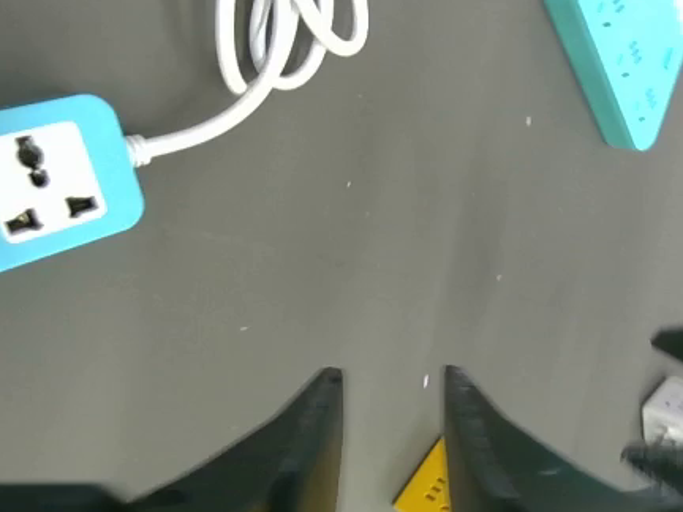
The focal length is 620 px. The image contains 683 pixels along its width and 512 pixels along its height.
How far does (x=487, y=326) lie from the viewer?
427 millimetres

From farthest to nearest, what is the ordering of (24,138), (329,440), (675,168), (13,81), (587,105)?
(675,168) → (587,105) → (13,81) → (24,138) → (329,440)

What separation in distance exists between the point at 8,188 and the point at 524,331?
14.00 inches

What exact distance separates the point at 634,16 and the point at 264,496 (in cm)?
43.9

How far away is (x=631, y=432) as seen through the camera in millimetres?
603

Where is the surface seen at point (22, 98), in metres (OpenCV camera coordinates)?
(-0.116, -0.057, 0.239)

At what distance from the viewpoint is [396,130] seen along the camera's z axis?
34.8 centimetres

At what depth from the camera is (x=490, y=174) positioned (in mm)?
402

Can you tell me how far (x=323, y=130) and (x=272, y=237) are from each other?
6.0 cm

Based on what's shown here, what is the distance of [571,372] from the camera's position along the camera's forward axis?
509 millimetres

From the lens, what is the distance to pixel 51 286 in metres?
0.254

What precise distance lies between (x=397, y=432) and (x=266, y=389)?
4.31 inches

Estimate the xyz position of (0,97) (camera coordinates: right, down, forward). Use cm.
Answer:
(-12.2, -5.7, 23.5)

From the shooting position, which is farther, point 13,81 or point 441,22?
point 441,22

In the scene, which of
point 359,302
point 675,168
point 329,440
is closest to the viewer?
point 329,440

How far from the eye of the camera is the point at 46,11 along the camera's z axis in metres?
0.239

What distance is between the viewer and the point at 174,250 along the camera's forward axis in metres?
0.283

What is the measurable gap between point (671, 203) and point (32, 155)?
1.777 feet

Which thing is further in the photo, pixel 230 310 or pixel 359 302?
pixel 359 302

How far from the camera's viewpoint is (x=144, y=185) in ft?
0.885

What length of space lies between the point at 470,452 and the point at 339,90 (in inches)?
10.18

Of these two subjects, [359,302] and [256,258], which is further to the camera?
[359,302]

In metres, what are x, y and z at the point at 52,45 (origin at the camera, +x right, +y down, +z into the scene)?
(-0.106, -0.078, 0.242)
